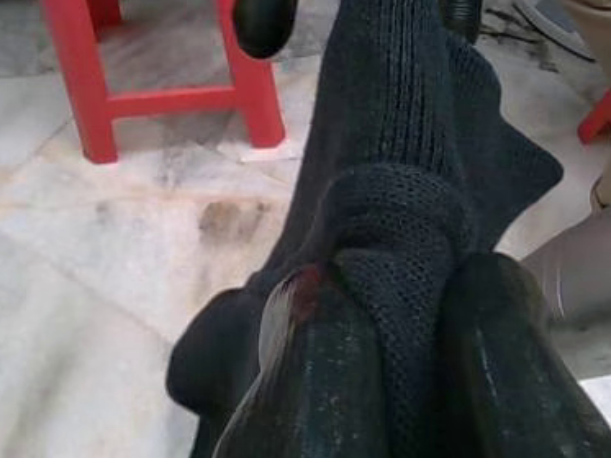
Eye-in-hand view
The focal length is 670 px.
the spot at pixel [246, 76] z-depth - 104 centimeters.
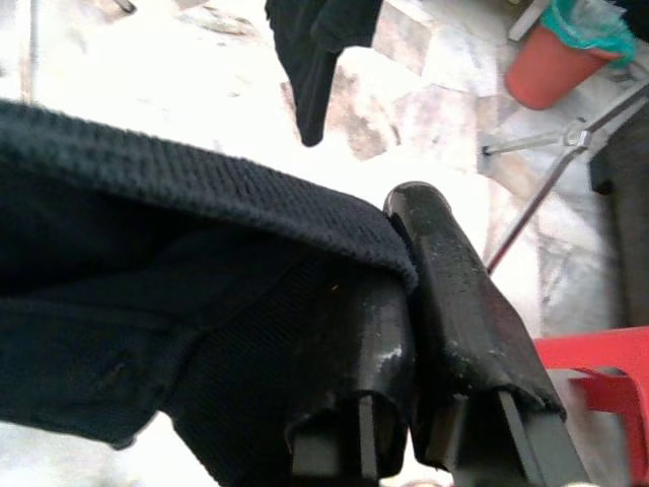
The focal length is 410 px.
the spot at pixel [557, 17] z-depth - 109 centimeters.
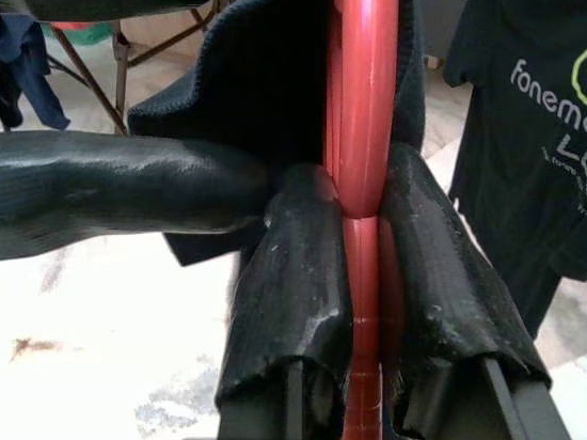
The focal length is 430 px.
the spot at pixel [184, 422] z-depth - 87 centimeters.
